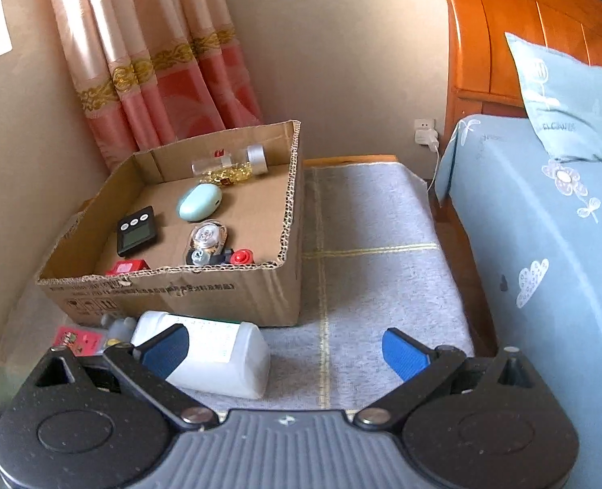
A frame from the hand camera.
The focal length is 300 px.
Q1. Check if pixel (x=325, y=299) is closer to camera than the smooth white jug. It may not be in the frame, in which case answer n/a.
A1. No

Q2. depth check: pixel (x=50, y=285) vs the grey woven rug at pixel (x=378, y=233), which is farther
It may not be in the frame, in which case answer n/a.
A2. grey woven rug at pixel (x=378, y=233)

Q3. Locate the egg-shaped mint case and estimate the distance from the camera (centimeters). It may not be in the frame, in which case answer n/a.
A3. (x=200, y=202), 32.2 cm

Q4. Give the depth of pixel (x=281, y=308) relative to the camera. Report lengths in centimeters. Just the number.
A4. 21.2

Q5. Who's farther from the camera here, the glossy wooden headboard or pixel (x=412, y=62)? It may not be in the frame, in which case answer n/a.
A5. pixel (x=412, y=62)

